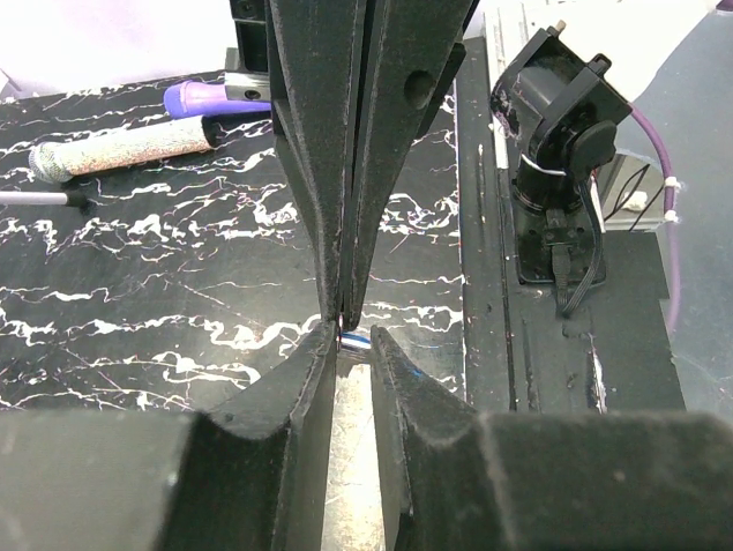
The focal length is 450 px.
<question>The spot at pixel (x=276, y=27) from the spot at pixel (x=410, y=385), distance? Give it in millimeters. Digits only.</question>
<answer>86</answer>
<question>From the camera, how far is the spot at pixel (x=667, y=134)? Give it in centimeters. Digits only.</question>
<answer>44.2</answer>
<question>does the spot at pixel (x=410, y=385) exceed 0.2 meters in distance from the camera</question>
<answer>no</answer>
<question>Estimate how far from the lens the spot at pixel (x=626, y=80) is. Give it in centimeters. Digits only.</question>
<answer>29.9</answer>
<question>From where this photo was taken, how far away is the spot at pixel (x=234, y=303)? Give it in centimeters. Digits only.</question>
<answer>43.8</answer>
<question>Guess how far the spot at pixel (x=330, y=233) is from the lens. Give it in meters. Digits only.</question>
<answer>0.135</answer>
